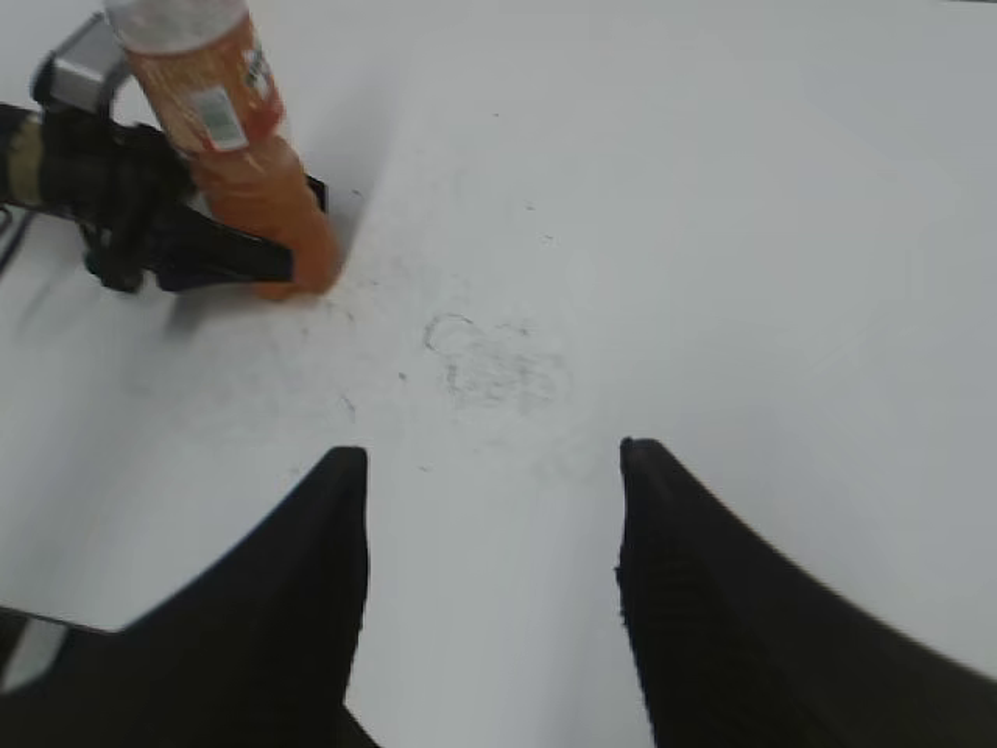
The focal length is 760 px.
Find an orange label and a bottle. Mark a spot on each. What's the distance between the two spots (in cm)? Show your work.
Orange label: pixel (212, 94), depth ≈ 34.7 cm
Bottle: pixel (195, 53), depth ≈ 33.3 cm
Offset across the image ≈ 1.3 cm
Depth offset = 34.7 − 33.3 = 1.4 cm
Distance = √(offset across the image² + depth offset²) = √(1.3² + 1.4²) = 1.9 cm
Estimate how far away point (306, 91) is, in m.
0.590
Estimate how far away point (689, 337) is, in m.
0.434
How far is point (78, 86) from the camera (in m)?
0.374
